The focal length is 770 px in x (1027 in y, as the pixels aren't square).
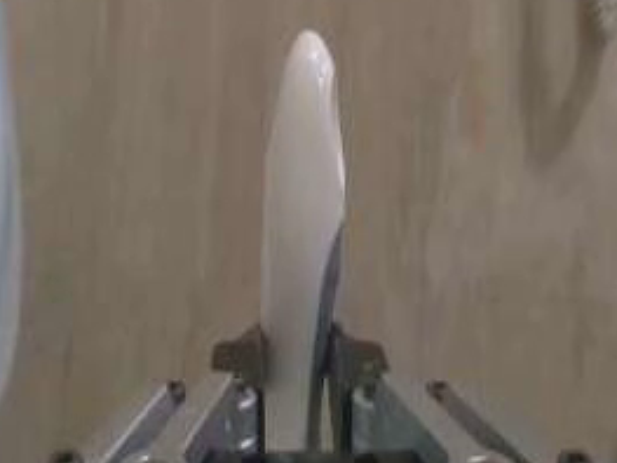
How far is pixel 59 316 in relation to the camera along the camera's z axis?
2.410 feet

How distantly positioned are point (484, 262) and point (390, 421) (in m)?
0.48

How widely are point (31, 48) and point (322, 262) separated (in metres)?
0.62

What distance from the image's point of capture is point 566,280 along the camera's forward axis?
61.3 cm

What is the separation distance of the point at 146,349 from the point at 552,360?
13.86 inches

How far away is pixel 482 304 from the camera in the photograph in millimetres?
631

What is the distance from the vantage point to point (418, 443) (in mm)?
153

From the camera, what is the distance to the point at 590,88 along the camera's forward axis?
0.60 metres

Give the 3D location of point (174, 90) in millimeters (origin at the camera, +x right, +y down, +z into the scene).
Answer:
(-126, -99, 698)

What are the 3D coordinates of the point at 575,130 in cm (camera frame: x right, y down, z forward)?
(20.9, -6.1, 60.9)

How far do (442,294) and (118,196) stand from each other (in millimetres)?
305

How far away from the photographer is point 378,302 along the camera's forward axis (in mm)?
653

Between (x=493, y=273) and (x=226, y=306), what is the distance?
9.11 inches

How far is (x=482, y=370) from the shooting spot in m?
0.63

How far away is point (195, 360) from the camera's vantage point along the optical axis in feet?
2.29

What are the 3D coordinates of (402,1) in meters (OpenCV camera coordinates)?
(0.078, -0.148, 0.642)

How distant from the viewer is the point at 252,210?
2.242 feet

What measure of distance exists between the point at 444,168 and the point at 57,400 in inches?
15.77
